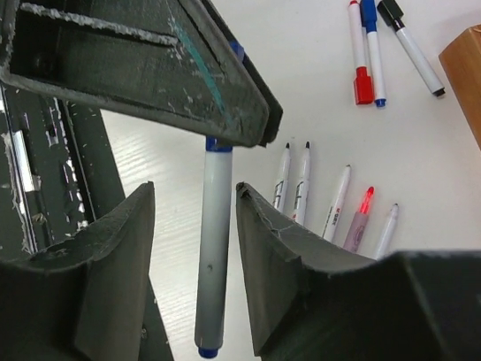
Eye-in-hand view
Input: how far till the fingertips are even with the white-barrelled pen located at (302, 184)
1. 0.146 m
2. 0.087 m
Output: 2. 0.087 m
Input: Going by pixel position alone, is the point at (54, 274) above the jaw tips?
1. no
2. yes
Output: 1. no
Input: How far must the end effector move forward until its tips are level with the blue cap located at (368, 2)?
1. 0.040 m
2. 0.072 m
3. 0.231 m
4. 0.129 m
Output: 3. 0.231 m
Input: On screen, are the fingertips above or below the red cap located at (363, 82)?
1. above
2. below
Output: 2. below
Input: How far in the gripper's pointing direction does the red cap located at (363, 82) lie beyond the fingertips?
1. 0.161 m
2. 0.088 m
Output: 1. 0.161 m
